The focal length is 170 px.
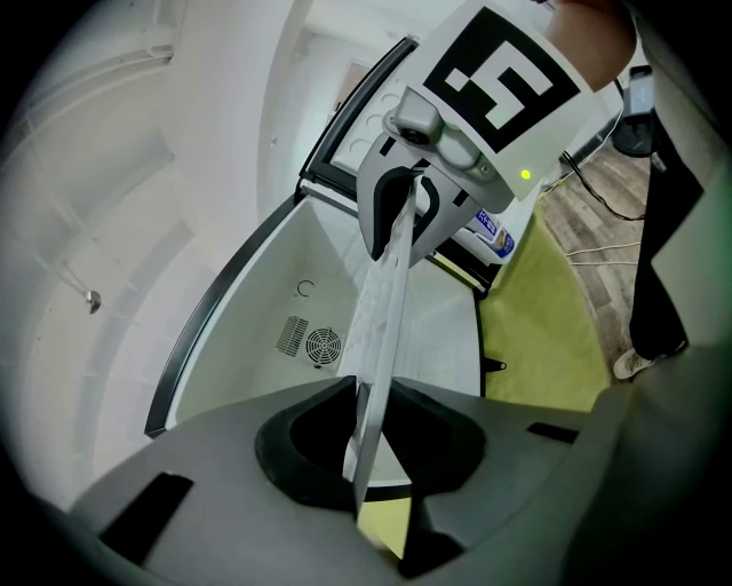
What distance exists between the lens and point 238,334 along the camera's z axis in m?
0.207

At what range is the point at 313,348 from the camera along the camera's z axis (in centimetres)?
36.6

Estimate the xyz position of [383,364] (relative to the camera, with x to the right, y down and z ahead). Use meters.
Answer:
(0.009, 0.040, 0.090)

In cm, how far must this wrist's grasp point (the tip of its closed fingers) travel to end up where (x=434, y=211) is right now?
12.3

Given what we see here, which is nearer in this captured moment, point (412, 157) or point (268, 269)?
point (412, 157)

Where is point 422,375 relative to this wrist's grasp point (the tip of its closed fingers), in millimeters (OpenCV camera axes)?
(132, 162, 290)

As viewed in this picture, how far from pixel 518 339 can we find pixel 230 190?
3119mm

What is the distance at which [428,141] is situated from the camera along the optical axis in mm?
78

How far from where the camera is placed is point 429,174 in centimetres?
10.4

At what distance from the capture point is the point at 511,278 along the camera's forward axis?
335 millimetres

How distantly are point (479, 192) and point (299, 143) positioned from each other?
3.319 meters

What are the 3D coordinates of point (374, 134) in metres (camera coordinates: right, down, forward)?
(0.013, -0.273, 0.240)

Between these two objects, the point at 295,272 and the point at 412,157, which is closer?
the point at 412,157

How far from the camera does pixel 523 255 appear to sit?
321mm

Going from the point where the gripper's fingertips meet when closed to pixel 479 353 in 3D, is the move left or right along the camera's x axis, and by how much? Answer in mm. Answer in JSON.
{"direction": "right", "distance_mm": 219}

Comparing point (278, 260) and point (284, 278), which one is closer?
point (278, 260)

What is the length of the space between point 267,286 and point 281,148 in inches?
124.90

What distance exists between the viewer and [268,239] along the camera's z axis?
212 mm

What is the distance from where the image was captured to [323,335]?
0.386 m

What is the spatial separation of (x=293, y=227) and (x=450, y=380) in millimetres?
424

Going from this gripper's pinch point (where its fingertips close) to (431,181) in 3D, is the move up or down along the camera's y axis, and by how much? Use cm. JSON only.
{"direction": "up", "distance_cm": 13.1}

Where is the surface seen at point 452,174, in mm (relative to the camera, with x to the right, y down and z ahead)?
(57, -78, 96)

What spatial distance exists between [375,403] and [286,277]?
0.336 metres

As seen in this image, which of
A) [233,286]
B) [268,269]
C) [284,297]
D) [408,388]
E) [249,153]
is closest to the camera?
[408,388]

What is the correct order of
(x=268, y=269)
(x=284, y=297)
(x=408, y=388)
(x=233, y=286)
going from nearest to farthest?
(x=408, y=388) → (x=233, y=286) → (x=268, y=269) → (x=284, y=297)

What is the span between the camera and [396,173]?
0.114m

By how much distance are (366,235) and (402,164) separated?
6.9 centimetres
